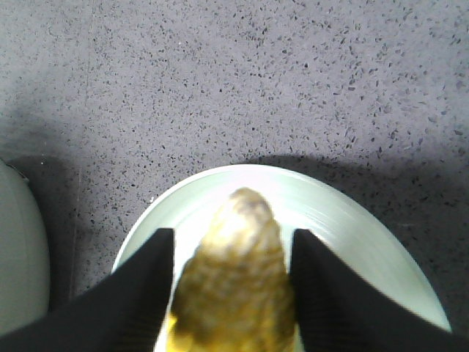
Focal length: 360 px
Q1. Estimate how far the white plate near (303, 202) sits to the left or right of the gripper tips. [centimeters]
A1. Roughly 3.6 cm right for the white plate near (303, 202).

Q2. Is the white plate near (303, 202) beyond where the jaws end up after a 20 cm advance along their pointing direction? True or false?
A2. false

